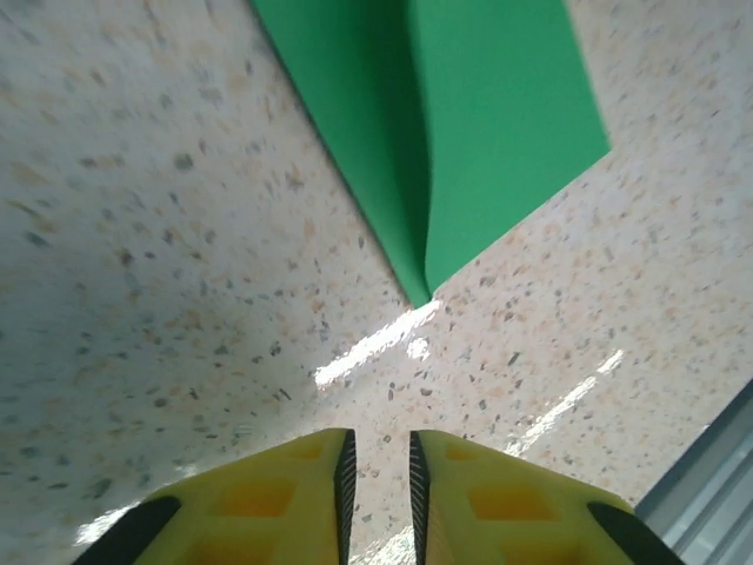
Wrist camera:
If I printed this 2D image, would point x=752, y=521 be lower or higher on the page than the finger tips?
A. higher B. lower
B
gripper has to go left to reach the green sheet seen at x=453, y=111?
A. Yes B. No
B
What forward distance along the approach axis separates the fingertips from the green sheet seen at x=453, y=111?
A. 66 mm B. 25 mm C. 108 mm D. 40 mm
A
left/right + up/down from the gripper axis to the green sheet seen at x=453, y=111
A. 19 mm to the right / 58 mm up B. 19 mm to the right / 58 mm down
A
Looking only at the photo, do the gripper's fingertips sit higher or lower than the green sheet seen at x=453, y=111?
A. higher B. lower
B
